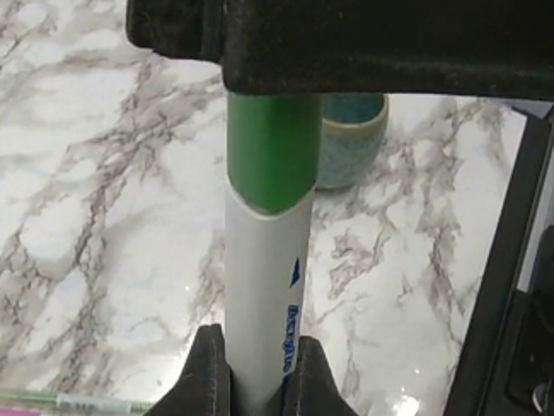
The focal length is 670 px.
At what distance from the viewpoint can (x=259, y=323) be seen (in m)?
0.10

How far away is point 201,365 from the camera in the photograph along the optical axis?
114 millimetres

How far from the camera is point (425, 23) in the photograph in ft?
0.27

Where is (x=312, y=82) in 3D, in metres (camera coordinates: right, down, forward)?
(0.004, -0.013, 0.074)

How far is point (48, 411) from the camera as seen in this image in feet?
1.43

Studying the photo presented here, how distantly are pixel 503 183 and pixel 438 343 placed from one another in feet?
0.70

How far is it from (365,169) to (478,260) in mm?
131

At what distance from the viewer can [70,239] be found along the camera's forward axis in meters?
0.53

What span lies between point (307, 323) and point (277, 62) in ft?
1.52

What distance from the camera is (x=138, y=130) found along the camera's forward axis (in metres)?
0.61

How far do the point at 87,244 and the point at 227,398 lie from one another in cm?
44.6

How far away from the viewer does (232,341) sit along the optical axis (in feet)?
0.35

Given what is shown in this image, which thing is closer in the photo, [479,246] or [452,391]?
[452,391]

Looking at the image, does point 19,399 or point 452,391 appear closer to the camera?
point 19,399

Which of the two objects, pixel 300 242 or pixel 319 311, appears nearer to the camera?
pixel 300 242

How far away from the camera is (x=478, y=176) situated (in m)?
0.66

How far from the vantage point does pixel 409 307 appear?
54.8 centimetres

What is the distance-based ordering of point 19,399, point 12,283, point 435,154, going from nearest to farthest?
point 19,399 → point 12,283 → point 435,154

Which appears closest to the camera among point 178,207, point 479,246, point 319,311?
point 319,311

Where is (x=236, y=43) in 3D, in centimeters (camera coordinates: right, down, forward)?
(-0.4, -1.6, 6.7)

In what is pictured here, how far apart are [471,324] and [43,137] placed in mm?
397

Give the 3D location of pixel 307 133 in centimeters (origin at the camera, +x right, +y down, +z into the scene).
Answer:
(0.4, -0.9, 8.3)

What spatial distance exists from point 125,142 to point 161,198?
69 millimetres
